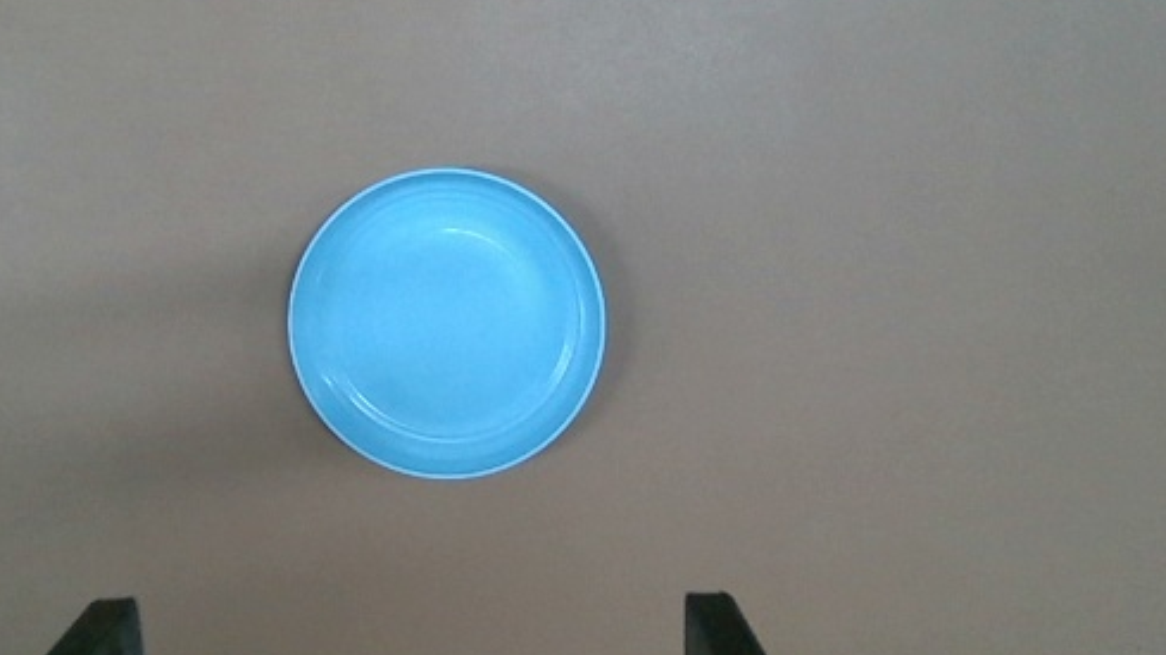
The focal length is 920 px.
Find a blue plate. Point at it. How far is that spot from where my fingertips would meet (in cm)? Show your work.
Where the fingertips would meet: pixel (415, 608), depth ≈ 16.4 cm
Blue plate: pixel (450, 322), depth ≈ 59.4 cm
Forward = object depth − fingertip depth = 59.4 − 16.4 = 43.0 cm
Right of the fingertips ≈ -0.5 cm
Down from the fingertips ≈ -2.8 cm
Total distance = √(forward² + right² + down²) = √(43.0² + (-0.5)² + (-2.8)²) = 43.1 cm
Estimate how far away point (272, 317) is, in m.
0.60
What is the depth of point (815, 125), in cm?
57.4
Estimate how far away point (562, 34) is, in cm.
56.9
